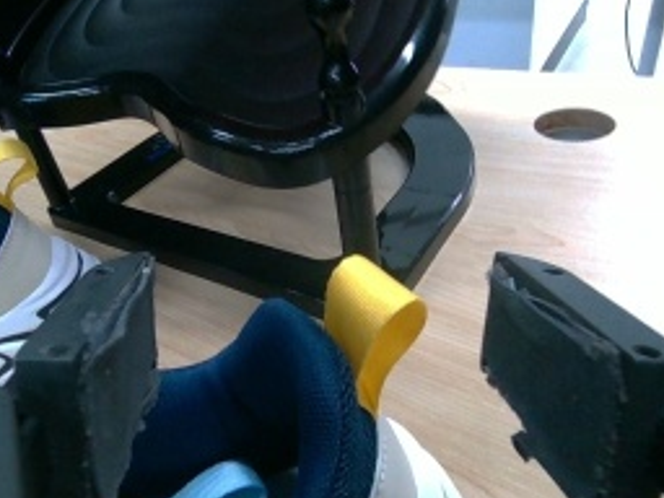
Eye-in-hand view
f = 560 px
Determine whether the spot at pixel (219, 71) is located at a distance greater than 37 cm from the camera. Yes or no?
No
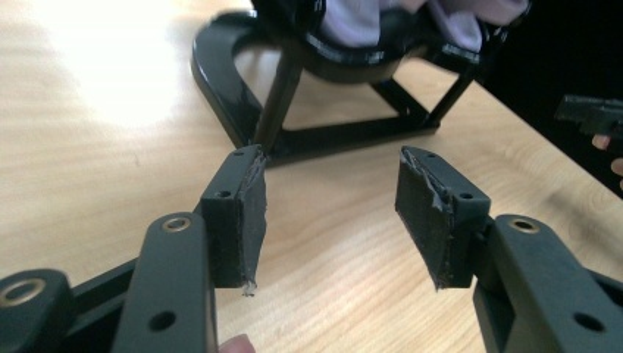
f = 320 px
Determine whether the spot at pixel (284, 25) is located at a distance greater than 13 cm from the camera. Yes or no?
Yes
